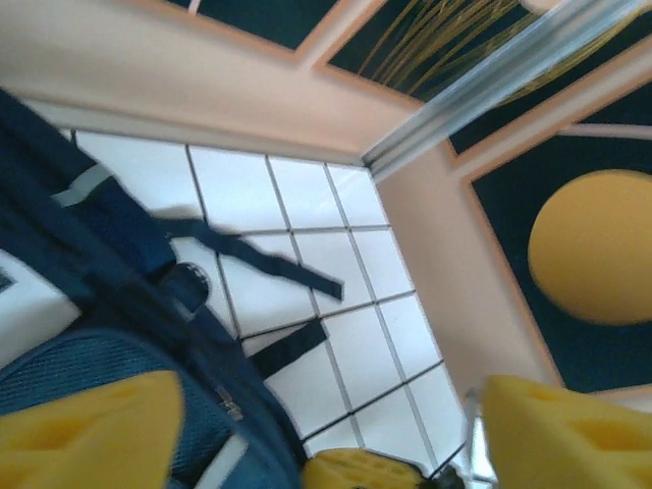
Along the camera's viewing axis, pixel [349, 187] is 56 cm out.
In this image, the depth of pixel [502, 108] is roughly 54 cm.
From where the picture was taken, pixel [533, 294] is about 52 cm away.
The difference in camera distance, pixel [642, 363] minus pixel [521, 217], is -8 cm.
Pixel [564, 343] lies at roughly 50 cm from the camera.
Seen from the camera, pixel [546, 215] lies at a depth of 51 cm.
